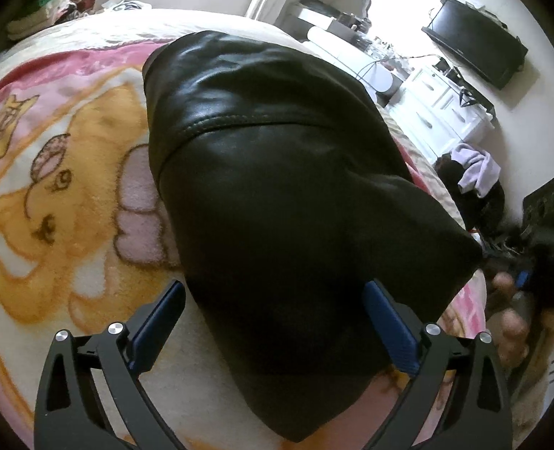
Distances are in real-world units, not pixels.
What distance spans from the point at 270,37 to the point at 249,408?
1.086 meters

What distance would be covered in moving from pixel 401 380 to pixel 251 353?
169 mm

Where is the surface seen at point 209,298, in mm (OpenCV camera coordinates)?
(-34, 38, 105)

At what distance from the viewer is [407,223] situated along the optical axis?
11.5 centimetres

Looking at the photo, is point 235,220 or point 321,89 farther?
point 321,89

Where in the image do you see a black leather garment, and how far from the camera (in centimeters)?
(273, 195), 10.0 centimeters

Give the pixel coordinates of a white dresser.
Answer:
(438, 102)

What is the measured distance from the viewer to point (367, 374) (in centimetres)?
10.2

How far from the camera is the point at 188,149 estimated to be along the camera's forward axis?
0.101m

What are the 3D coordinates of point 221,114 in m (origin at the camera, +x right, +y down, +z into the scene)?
(-0.029, -0.058, 0.104)

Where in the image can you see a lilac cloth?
(478, 170)

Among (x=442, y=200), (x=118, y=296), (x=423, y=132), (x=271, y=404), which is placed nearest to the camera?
(x=271, y=404)

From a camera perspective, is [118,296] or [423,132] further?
[423,132]

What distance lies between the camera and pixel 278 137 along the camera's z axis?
109 mm

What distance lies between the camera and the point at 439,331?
58 mm

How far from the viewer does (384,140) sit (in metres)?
0.142

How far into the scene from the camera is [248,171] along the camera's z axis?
10.0cm

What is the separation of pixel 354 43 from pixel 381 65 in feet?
2.289

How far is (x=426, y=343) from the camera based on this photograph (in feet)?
0.187

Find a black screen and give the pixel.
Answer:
(478, 48)

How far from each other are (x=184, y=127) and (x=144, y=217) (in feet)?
0.280
